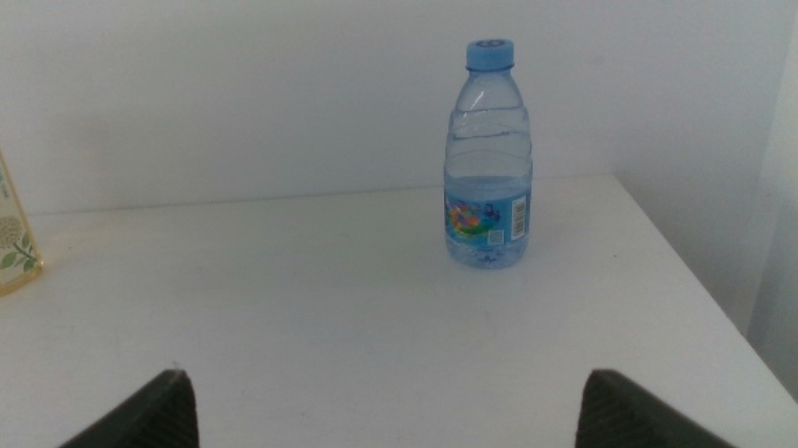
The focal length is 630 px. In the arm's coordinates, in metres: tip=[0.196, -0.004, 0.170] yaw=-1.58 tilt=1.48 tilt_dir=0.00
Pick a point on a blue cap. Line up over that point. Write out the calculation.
Blue cap: at (490, 53)
Where the gripper would land: below the image
Gap right in the image ≈ 0.089 m
Gap up in the image ≈ 0.353 m
Image right, in the arm's axes = (cos(yaw), sin(yaw)) = (cos(-1.58), sin(-1.58)) = (-0.009, -1.000)
Image up, in the arm's axes = (-sin(yaw), cos(yaw)) = (1.000, -0.009)
Move = gap right * image right + gap up * image up = 0.089 * (-0.009, -1.000) + 0.353 * (1.000, -0.009) = (0.352, -0.092) m
New position = tip + move = (0.196, -0.004) + (0.352, -0.092) = (0.548, -0.096) m
Length of the move = sqrt(0.352^2 + (-0.092)^2) = 0.364 m
Already lined up (within 0.02 m)? 0.364 >= 0.02, so no
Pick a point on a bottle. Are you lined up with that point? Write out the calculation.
Bottle: at (487, 165)
Where the gripper would land: below the image
Gap right in the image ≈ 0.085 m
Gap up in the image ≈ 0.344 m
Image right, in the arm's axes = (cos(yaw), sin(yaw)) = (cos(-1.58), sin(-1.58)) = (-0.009, -1.000)
Image up, in the arm's axes = (-sin(yaw), cos(yaw)) = (1.000, -0.009)
Move = gap right * image right + gap up * image up = 0.085 * (-0.009, -1.000) + 0.344 * (1.000, -0.009) = (0.343, -0.088) m
New position = tip + move = (0.196, -0.004) + (0.343, -0.088) = (0.539, -0.092) m
Length of the move = sqrt(0.343^2 + (-0.088)^2) = 0.354 m
Lined up (within 0.02 m)? 0.354 >= 0.02, so no
